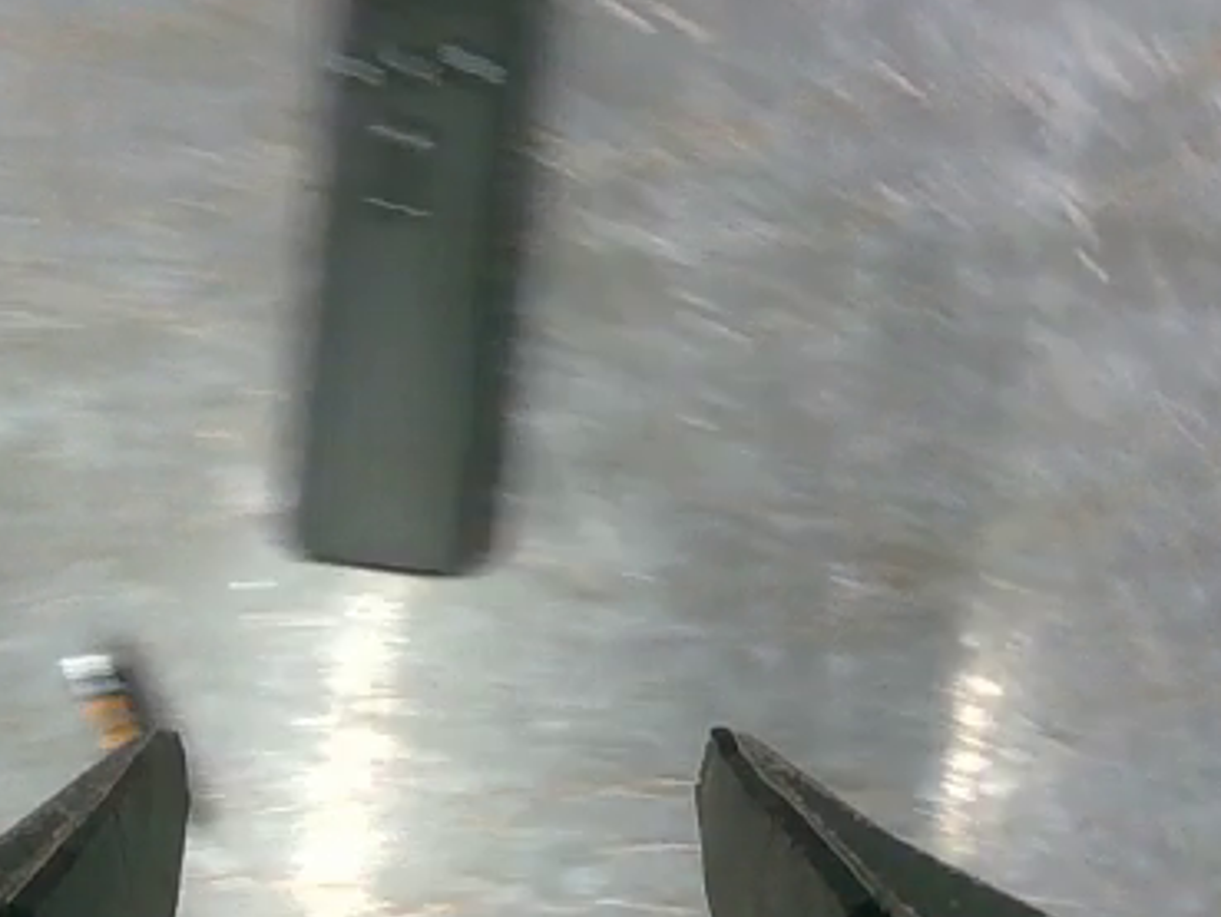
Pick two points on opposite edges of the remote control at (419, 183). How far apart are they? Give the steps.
Real size: about 3.9 cm
Endpoints: (331, 175), (525, 194)
Apparent size = sqrt((525 - 331)^2 + (194 - 175)^2) = 195 px
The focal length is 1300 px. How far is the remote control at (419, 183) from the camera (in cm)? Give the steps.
Depth = focal length * real size / apparent size = 1300 * 3.9 / 195 = 26.0 cm
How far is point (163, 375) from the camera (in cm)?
26.9
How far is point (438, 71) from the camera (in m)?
0.248
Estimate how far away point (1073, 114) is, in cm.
21.8
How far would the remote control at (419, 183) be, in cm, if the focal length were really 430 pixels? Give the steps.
Depth = focal length * real size / apparent size = 430 * 3.9 / 195 = 8.6 cm
